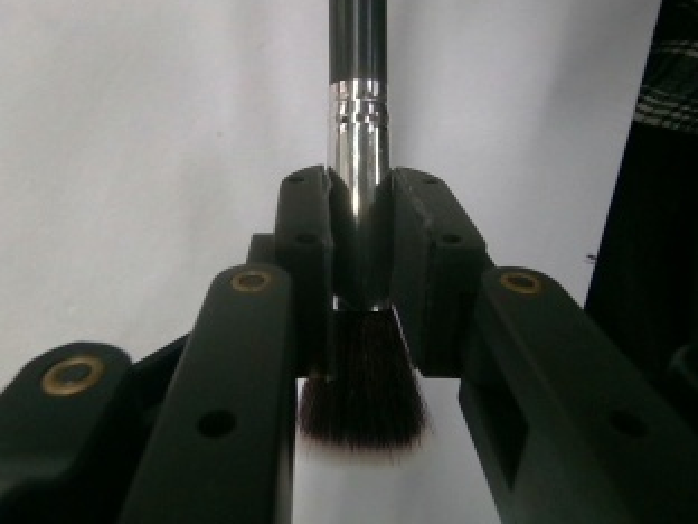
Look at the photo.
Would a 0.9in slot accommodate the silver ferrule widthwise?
yes
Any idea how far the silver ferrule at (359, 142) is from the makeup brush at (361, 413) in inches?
2in
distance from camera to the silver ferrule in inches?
4in
